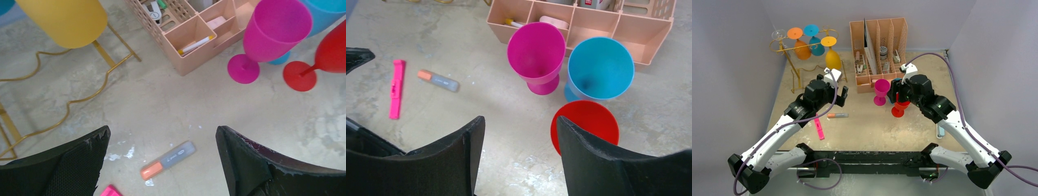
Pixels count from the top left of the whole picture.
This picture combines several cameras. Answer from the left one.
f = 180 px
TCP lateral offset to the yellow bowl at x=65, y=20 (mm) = left 118
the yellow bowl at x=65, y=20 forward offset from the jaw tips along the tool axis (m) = 0.12
